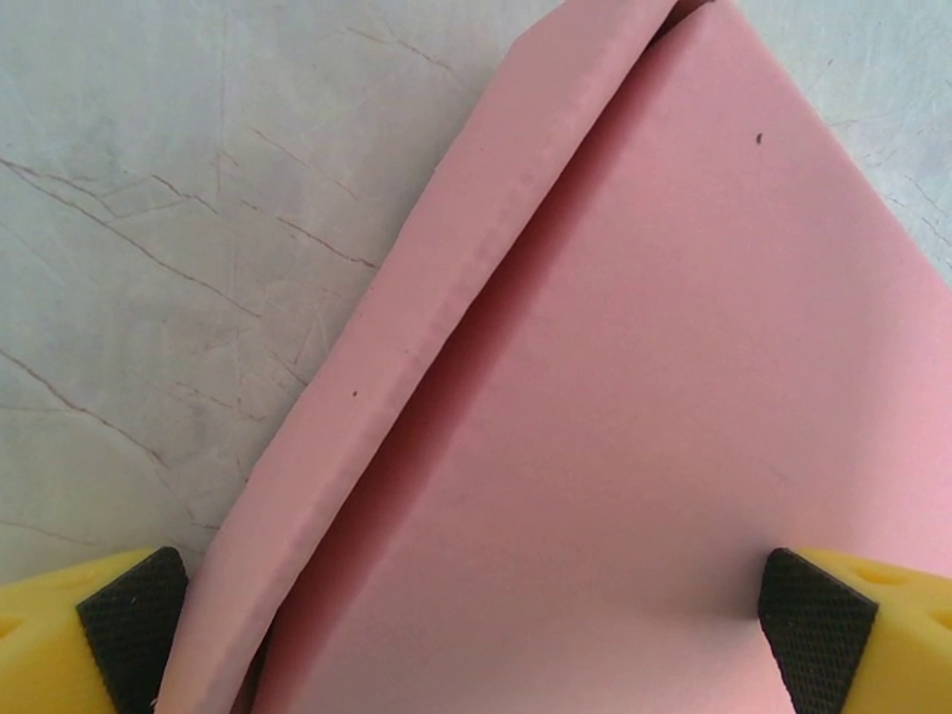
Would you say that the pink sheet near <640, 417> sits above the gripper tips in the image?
Yes.
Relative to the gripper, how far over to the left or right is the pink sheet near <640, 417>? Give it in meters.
Around 0.024 meters right.
